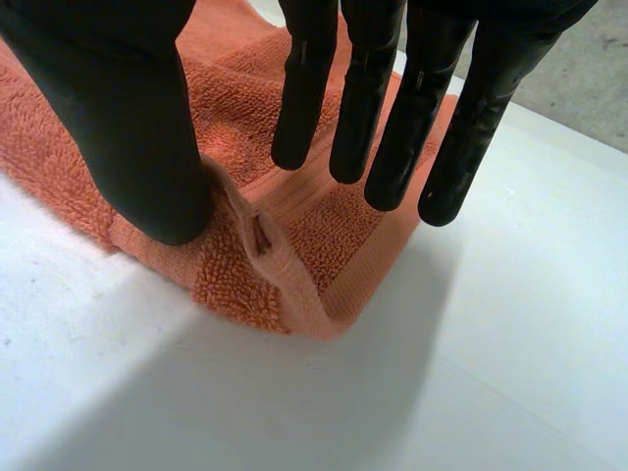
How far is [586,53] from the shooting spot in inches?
19.56

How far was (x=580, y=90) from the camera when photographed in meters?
0.517

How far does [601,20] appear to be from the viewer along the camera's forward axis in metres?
0.476

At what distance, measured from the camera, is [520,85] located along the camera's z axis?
547mm

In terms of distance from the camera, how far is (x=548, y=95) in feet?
1.761

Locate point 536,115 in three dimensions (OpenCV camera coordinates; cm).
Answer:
(30.8, -16.0, 52.3)

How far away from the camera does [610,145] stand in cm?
52.8

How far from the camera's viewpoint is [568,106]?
0.531 meters

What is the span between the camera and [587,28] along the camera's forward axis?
1.595ft

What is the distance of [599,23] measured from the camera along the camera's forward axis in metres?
0.479
